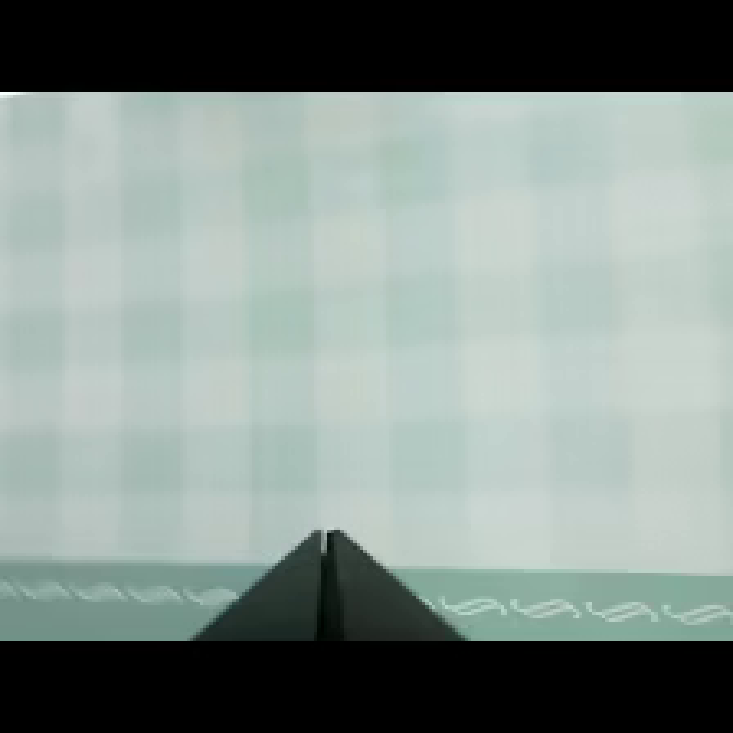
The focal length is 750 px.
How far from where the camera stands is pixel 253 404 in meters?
0.431

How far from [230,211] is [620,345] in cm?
23.1

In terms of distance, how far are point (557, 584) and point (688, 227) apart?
0.191 m

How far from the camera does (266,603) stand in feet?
0.478

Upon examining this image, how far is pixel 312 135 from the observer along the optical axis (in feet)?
1.414

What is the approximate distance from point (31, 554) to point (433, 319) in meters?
0.280

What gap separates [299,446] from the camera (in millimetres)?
422

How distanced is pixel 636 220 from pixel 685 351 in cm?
7.1

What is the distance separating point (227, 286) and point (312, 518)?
0.473 ft

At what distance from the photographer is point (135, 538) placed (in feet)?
1.452

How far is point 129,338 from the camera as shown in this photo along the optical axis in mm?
455

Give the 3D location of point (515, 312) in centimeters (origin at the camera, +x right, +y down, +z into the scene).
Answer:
(10.5, -5.0, 39.9)

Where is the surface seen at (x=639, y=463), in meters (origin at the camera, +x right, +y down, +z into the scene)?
(0.161, 0.028, 0.377)

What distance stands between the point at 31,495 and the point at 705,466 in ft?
1.244

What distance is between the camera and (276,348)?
16.93 inches

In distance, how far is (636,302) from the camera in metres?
0.381

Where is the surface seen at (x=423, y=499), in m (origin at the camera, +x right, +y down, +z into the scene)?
(0.057, 0.049, 0.403)

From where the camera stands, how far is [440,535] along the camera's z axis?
400 mm
